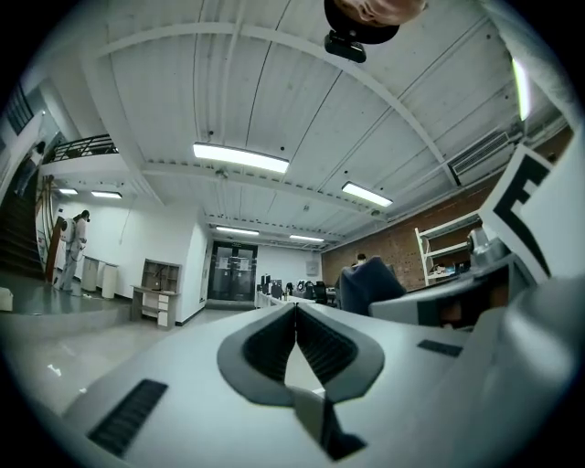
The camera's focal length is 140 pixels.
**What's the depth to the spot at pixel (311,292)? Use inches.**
116.4 in.

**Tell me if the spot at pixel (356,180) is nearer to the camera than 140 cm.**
No.

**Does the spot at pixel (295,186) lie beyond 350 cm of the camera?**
No.

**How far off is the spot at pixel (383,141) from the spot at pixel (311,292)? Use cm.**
317.0 cm.

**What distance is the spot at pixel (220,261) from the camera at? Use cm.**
469.7 cm.

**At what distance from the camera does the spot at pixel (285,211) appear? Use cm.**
364.5 cm.

